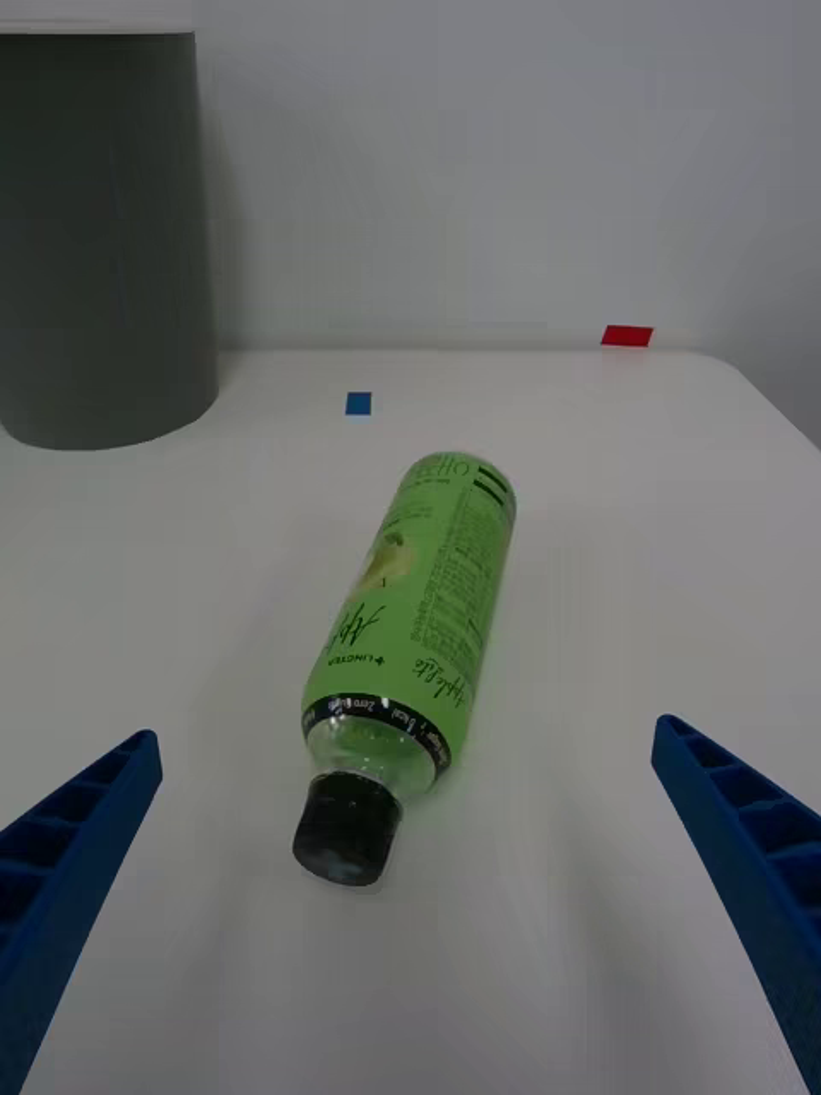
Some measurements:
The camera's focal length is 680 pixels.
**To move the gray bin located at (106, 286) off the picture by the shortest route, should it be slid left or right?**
left

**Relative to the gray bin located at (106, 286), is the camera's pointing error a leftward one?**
no

